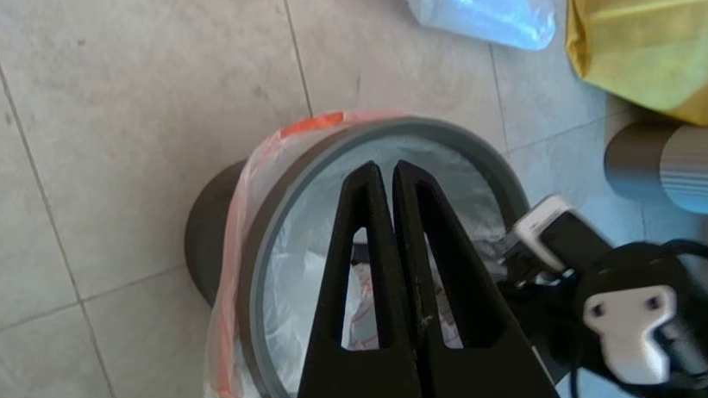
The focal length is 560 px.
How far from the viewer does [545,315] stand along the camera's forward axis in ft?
0.932

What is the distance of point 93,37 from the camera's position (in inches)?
22.18

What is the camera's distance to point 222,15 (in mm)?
624

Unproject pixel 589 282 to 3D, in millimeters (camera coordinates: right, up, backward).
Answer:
(105, -38, -252)

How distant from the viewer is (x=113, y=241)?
1.918ft

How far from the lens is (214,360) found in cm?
36.1

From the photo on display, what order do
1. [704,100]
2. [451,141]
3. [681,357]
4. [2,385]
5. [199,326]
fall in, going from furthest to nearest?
[704,100]
[199,326]
[2,385]
[451,141]
[681,357]

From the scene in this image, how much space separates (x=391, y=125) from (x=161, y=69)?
31.7 cm

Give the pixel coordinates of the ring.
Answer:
[252,301]

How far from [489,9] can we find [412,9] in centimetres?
9.1

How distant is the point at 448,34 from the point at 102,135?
46.5 cm

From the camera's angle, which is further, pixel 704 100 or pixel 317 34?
pixel 704 100

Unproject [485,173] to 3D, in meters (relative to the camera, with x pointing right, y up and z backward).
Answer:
(0.101, 0.020, -0.438)

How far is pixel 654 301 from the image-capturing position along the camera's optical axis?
0.748 feet

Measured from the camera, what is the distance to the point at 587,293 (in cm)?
24.9

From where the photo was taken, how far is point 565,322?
0.892 ft

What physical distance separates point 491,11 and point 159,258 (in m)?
0.477

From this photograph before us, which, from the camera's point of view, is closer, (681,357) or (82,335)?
(681,357)

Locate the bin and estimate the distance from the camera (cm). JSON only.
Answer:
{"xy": [207, 239], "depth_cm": 57.4}
